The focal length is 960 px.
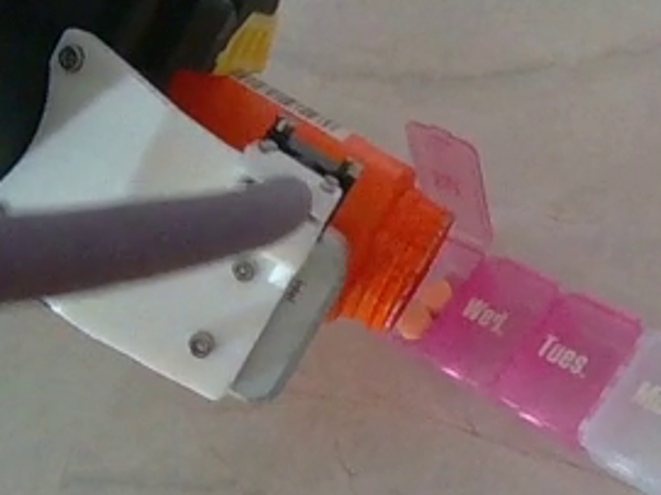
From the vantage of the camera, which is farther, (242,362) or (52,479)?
(52,479)

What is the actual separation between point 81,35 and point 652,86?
0.207 meters

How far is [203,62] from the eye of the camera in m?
0.246

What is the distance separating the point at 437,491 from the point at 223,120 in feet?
0.398

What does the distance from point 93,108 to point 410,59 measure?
0.205m

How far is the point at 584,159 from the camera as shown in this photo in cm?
32.7

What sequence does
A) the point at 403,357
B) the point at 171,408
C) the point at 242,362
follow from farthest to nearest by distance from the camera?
the point at 171,408, the point at 403,357, the point at 242,362

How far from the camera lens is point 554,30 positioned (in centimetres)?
37.2

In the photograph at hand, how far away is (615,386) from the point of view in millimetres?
245

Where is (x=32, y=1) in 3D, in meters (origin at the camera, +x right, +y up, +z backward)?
(-0.063, 0.053, -0.220)

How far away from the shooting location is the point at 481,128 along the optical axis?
0.356 meters

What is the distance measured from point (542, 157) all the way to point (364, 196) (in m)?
0.130

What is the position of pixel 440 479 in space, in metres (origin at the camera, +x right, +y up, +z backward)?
(0.032, -0.068, -0.277)

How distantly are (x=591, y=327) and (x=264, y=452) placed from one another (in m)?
0.113

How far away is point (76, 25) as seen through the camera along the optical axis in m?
0.223

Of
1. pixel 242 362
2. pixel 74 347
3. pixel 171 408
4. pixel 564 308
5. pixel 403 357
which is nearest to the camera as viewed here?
pixel 242 362

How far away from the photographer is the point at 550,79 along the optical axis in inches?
14.08

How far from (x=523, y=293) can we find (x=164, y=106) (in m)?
0.119

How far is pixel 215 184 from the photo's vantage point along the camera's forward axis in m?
0.206

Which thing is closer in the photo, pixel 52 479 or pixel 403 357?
pixel 403 357

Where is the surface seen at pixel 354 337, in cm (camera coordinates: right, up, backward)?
(0.9, -3.0, -32.2)

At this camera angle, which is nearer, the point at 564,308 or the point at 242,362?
the point at 242,362

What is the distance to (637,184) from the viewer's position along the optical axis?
1.023 ft
